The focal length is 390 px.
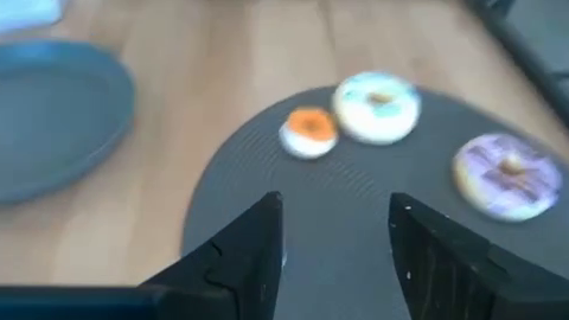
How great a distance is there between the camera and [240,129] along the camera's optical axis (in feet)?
1.192

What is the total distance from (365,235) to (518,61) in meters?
0.365

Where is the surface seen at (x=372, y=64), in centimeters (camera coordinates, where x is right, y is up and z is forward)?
(10.8, 11.6, 46.0)

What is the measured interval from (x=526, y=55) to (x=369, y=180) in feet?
1.064

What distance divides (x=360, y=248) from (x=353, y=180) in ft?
0.217

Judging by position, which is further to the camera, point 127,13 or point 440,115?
point 127,13

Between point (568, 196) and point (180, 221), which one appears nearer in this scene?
point (180, 221)

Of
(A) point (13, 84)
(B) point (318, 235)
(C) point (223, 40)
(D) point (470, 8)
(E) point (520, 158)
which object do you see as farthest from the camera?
(D) point (470, 8)

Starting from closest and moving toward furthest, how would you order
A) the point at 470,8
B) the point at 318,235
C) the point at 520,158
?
1. the point at 318,235
2. the point at 520,158
3. the point at 470,8

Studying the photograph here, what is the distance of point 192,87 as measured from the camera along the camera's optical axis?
403mm

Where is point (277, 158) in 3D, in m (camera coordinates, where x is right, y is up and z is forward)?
(-0.005, 0.002, 0.342)

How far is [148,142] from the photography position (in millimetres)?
346

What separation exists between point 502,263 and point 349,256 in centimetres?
22.2

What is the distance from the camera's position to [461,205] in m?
0.321

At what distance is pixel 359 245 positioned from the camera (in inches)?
11.36

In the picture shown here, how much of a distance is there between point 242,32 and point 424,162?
0.918 ft

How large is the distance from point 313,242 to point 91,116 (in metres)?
0.233

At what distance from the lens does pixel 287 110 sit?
38.7 cm

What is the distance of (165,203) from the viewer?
0.303m

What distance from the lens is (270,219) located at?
0.089 meters

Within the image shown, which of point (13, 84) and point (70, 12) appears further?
point (70, 12)

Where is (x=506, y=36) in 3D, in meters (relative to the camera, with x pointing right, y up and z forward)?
(0.310, 0.173, 0.518)

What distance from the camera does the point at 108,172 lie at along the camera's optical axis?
32.0 cm
